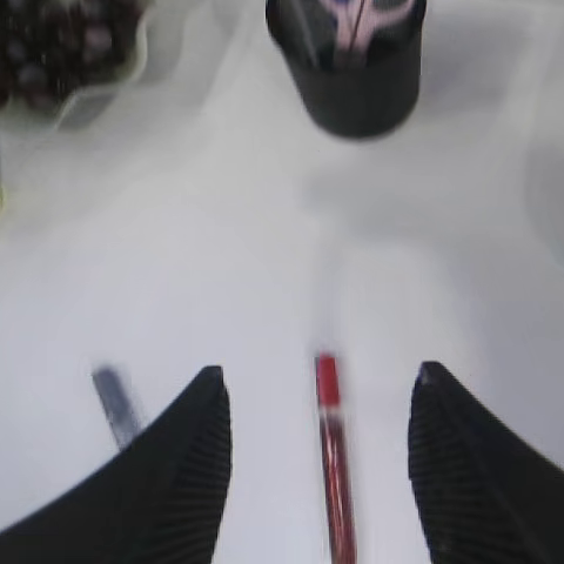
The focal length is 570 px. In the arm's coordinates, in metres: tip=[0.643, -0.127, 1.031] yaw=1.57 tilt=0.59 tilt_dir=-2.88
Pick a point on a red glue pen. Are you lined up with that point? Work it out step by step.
Red glue pen: pixel (335, 470)
Where the gripper would land: (376, 353)
Offset right in the picture ≈ -0.025 m
Offset up in the picture ≈ -0.067 m
Picture right, in the arm's axes = (cos(yaw), sin(yaw)) = (cos(1.57), sin(1.57)) = (0.001, 1.000)
Picture up, in the arm's axes = (-sin(yaw), cos(yaw)) = (-1.000, 0.001)
Move = offset right × picture right + offset up × picture up = -0.025 × (0.001, 1.000) + (-0.067) × (-1.000, 0.001) = (0.067, -0.025) m
Target = tip + move = (0.643, -0.127) + (0.067, -0.025) = (0.710, -0.152) m
Distance to move = √(0.067² + (-0.025)²) = 0.072 m
Lined up (within 0.02 m)? 0.072 ≥ 0.02, so no
